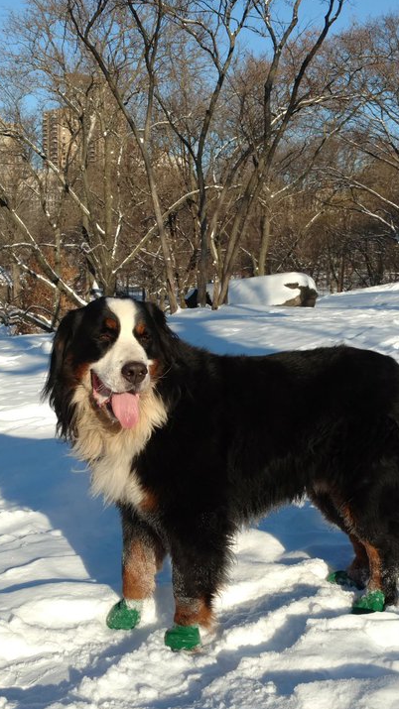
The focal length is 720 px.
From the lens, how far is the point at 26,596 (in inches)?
142

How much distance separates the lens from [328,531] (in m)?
4.50

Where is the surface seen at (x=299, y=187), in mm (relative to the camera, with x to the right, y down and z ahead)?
(4361, -7281, 31356)

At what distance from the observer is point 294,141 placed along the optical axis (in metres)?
27.7

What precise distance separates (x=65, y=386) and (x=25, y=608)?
3.58 ft

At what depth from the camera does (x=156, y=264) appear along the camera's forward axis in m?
29.4

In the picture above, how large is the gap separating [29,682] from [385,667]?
146 cm

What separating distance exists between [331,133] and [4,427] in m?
18.9

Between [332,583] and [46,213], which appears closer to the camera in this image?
[332,583]

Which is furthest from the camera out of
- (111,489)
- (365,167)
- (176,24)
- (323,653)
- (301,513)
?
(365,167)

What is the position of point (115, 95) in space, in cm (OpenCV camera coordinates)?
(-217, -673, 1877)

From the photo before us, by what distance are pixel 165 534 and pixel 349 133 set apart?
2996cm

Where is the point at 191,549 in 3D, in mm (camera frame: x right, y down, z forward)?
(-39, 915, 3341)

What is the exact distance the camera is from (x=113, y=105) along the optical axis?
76.4ft

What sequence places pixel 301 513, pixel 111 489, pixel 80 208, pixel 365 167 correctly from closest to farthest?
1. pixel 111 489
2. pixel 301 513
3. pixel 80 208
4. pixel 365 167

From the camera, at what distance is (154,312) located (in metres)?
3.53

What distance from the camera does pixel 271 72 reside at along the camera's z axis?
18.7m

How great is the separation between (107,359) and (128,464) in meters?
0.53

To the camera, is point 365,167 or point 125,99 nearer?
point 125,99

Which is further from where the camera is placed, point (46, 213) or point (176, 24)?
point (46, 213)

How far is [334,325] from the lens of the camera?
477 inches

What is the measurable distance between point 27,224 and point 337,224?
75.7ft

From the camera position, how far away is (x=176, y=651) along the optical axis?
3148mm
